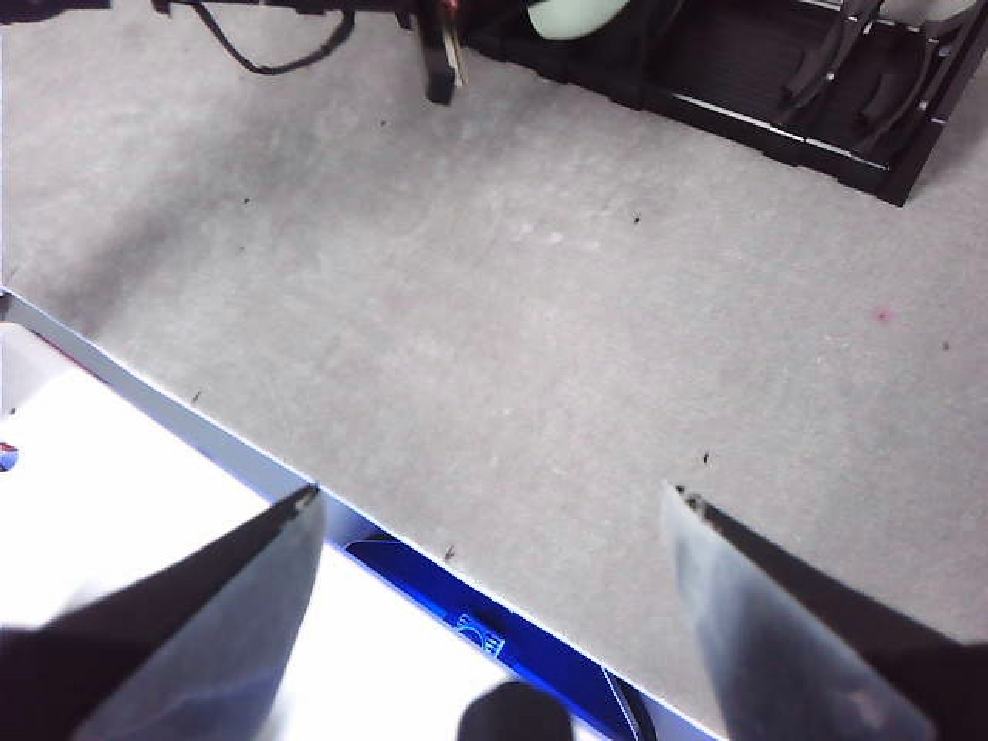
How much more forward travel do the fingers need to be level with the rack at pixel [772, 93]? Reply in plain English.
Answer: The remaining forward travel before the fingers are even with the rack at pixel [772, 93] is 38.2 cm.
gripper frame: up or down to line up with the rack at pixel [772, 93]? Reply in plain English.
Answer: In the gripper's frame, the vertical direction toward the rack at pixel [772, 93] is up.
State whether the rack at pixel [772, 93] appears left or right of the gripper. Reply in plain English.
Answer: To reach the rack at pixel [772, 93], the hand has to go right.
